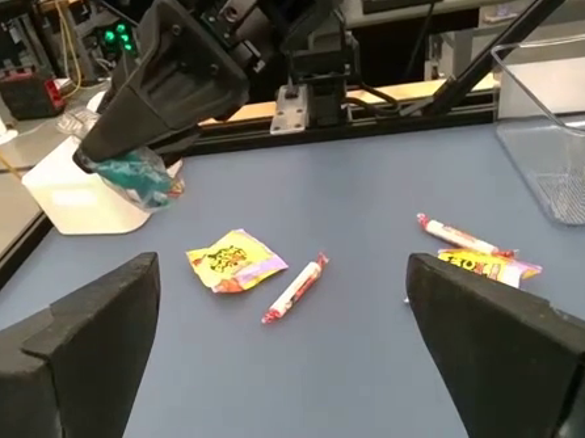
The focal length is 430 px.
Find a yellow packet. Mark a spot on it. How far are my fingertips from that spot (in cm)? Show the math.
Where the fingertips would meet: at (286, 280), depth ≈ 11.0 cm
Yellow packet: at (504, 269), depth ≈ 31.5 cm
Ahead = object depth − fingertip depth = 31.5 − 11.0 = 20.5 cm
Right of the fingertips ≈ 18.2 cm
Down from the fingertips ≈ 2.8 cm
Distance = √(ahead² + right² + down²) = √(20.5² + 18.2² + 2.8²) = 27.6 cm
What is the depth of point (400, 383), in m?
0.286
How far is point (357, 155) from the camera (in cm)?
55.0
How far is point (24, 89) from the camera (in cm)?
361.9
